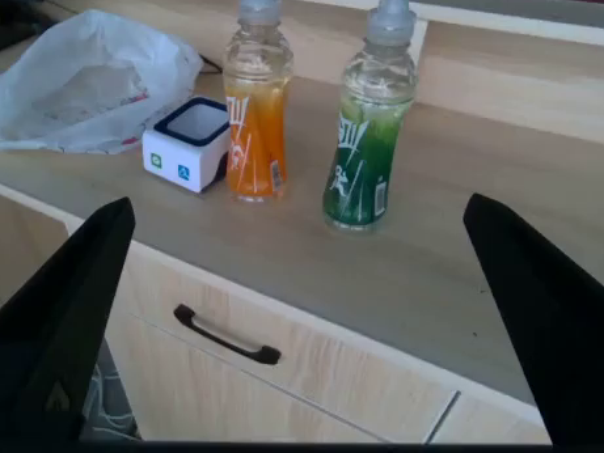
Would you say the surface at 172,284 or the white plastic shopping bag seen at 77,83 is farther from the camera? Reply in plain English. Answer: Of the surface at 172,284 and the white plastic shopping bag seen at 77,83, the camera is farther from the white plastic shopping bag seen at 77,83.
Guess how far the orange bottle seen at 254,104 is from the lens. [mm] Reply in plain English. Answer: The estimated depth of the orange bottle seen at 254,104 from the camera is 423 mm.
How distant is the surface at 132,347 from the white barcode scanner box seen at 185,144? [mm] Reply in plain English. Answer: The white barcode scanner box seen at 185,144 and the surface at 132,347 sit about 336 mm from each other.
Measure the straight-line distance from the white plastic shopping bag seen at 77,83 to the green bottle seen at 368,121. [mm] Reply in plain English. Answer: Measured in 3D, the distance from the white plastic shopping bag seen at 77,83 to the green bottle seen at 368,121 is 591 mm.
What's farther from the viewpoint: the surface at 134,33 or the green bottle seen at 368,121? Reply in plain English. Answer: Of the surface at 134,33 and the green bottle seen at 368,121, the more distant from the viewpoint is the surface at 134,33.
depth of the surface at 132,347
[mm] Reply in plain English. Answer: Along the camera's viewing axis, the surface at 132,347 is 639 mm out.
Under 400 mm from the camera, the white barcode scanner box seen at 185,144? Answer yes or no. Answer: no
